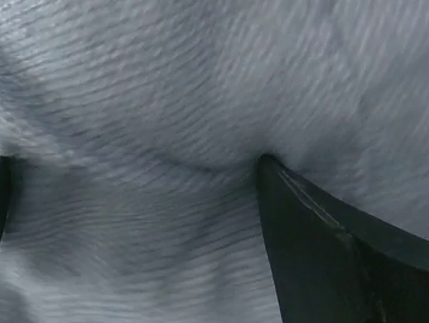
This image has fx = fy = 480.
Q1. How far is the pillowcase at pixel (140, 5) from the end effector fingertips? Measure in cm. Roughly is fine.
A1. I estimate 5 cm.

